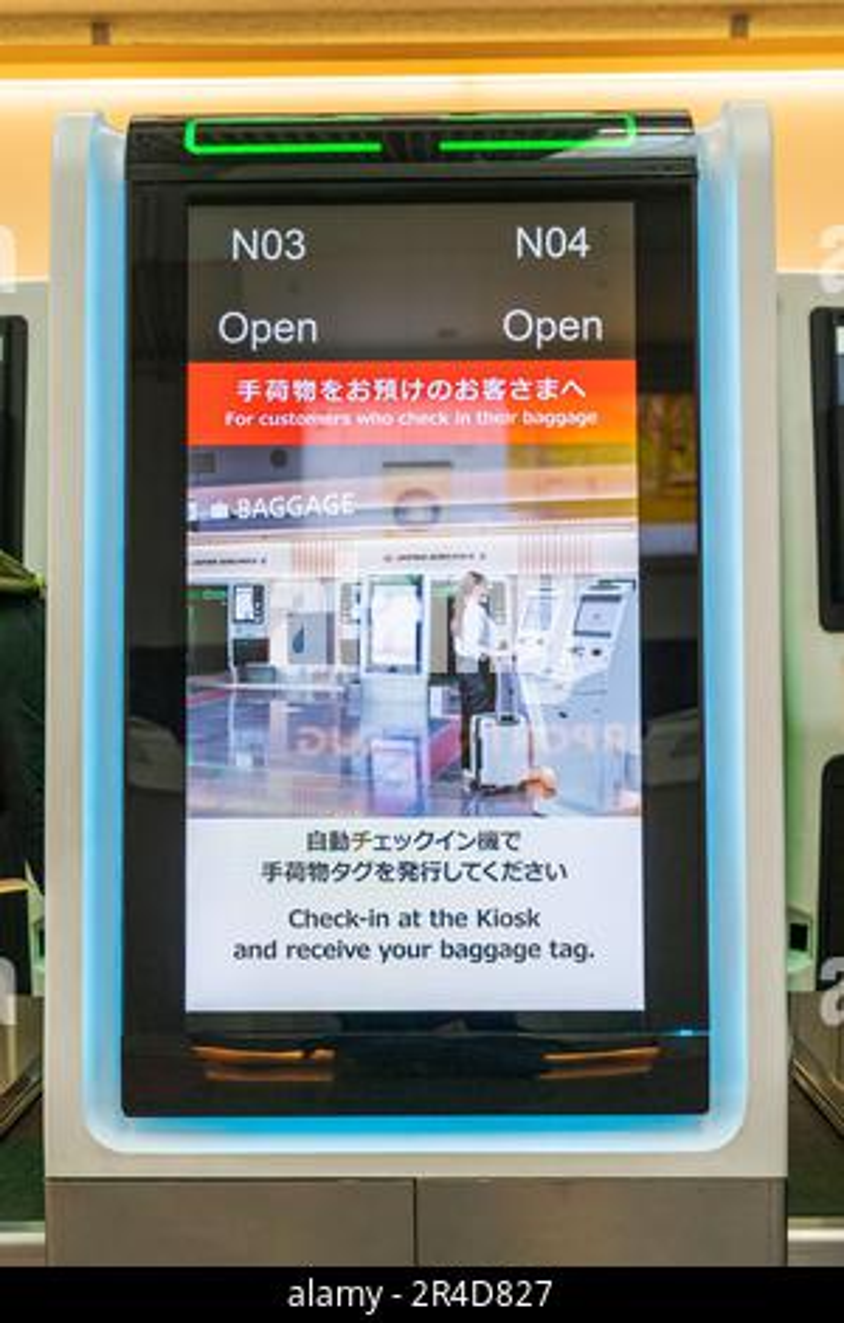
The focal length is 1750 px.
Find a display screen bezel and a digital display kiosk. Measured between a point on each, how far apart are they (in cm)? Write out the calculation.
Display screen bezel: at (167, 671), depth ~ 153.3 cm
Digital display kiosk: at (414, 623), depth ~ 153.1 cm
Gap across the image ~ 22.0 cm
Depth gap = 153.3 - 153.1 = 0.2 cm
Straight-line distance = sqrt(gap across the image**2 + depth gap**2) = sqrt(22.0**2 + 0.2**2) = 22.0 cm
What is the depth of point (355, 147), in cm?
152.5
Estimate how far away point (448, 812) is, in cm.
153.1
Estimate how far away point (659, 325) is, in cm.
152.5
